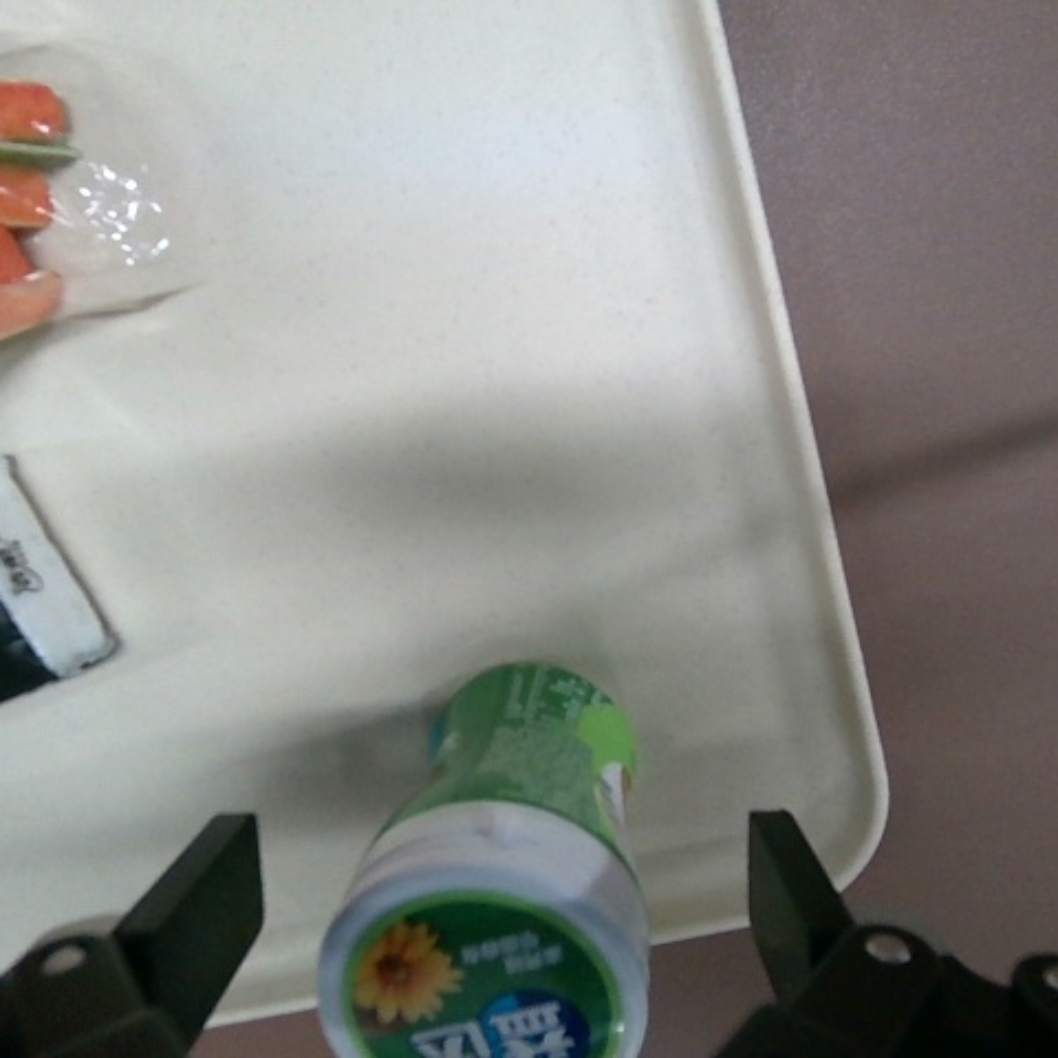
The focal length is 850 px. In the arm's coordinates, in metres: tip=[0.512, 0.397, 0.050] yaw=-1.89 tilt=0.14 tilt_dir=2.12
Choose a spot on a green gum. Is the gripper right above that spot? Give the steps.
Green gum: pixel (514, 851)
Spot straight below the gripper: (512, 822)
Gap right in the image: about 0.005 m
Gap up in the image: about 0.008 m, ignoring height (the point only appears below the landing spot because of the viewpoint)
Image right, in the arm's axes = (cos(yaw), sin(yaw)) = (cos(-1.89), sin(-1.89)) = (-0.314, -0.949)
Image up, in the arm's axes = (-sin(yaw), cos(yaw)) = (0.949, -0.314)
Move = gap right * image right + gap up * image up = 0.005 * (-0.314, -0.949) + 0.008 * (0.949, -0.314) = (0.006, -0.007) m
Target = tip + move = (0.512, 0.397) + (0.006, -0.007) = (0.518, 0.390) m
Distance to move = sqrt(0.006^2 + (-0.007)^2) = 0.009 m
Lined up (within 0.02 m)? 0.009 < 0.02, so yes
